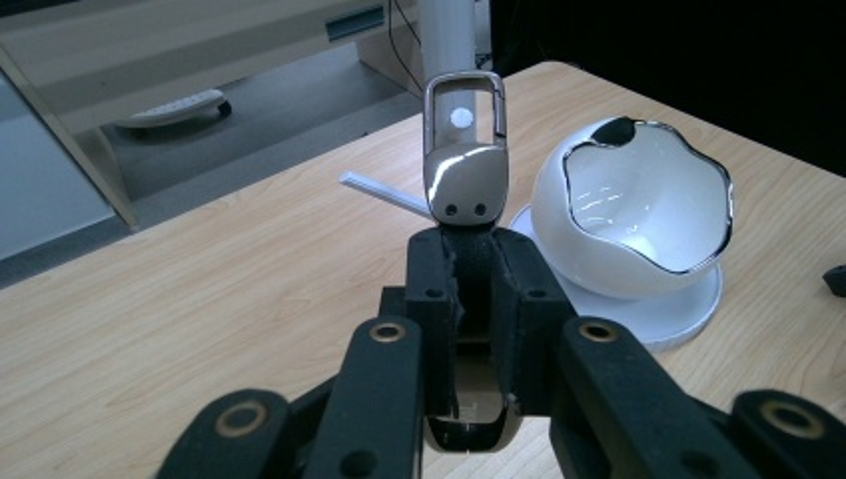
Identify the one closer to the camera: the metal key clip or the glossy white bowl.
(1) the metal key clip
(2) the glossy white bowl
(1)
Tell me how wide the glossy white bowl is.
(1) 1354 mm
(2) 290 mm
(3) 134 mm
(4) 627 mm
(3)
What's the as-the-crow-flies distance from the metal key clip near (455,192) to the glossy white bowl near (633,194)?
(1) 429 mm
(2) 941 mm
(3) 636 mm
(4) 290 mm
(4)
